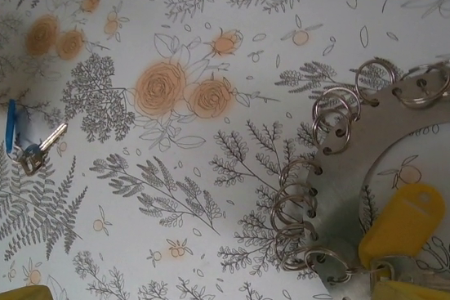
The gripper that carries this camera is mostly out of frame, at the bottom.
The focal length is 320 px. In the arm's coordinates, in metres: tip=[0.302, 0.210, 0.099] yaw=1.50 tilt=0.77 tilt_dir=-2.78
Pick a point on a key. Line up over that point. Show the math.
Key: pixel (31, 160)
Where the gripper would land: (272, 279)
Gap right in the picture ≈ -0.190 m
Gap up in the picture ≈ 0.091 m
Picture right, in the arm's axes = (cos(yaw), sin(yaw)) = (cos(1.50), sin(1.50)) = (0.071, 0.997)
Picture up, in the arm's axes = (-sin(yaw), cos(yaw)) = (-0.997, 0.071)
Move = gap right × picture right + gap up × picture up = -0.190 × (0.071, 0.997) + 0.091 × (-0.997, 0.071) = (-0.104, -0.183) m
Goal = tip + move = (0.302, 0.210) + (-0.104, -0.183) = (0.198, 0.027) m
Length of the move = √((-0.104)² + (-0.183)²) = 0.210 m
Already lined up (within 0.02 m)? 0.210 ≥ 0.02, so no
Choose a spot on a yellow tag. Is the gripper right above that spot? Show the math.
Yellow tag: pixel (412, 214)
Where the gripper would land: (272, 279)
Gap right in the picture ≈ 0.069 m
Gap up in the picture ≈ 0.029 m
Picture right, in the arm's axes = (cos(yaw), sin(yaw)) = (cos(1.50), sin(1.50)) = (0.071, 0.997)
Picture up, in the arm's axes = (-sin(yaw), cos(yaw)) = (-0.997, 0.071)
Move = gap right × picture right + gap up × picture up = 0.069 × (0.071, 0.997) + 0.029 × (-0.997, 0.071) = (-0.024, 0.071) m
Goal = tip + move = (0.302, 0.210) + (-0.024, 0.071) = (0.278, 0.281) m
Length of the move = √((-0.024)² + 0.071²) = 0.075 m
Lined up (within 0.02 m)? 0.075 ≥ 0.02, so no
